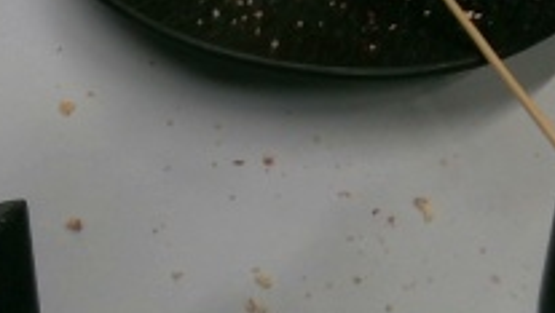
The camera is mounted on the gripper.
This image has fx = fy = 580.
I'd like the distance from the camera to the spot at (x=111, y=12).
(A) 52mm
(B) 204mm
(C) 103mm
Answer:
B
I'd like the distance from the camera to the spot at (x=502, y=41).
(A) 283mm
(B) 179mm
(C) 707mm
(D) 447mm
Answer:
B
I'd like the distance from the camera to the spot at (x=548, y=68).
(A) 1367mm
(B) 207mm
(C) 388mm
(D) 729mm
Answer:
B
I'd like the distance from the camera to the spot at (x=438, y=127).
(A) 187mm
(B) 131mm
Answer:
A
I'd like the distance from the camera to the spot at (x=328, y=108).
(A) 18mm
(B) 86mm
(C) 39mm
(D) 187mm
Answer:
D
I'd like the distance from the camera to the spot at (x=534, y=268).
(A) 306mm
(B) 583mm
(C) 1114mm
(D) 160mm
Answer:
D
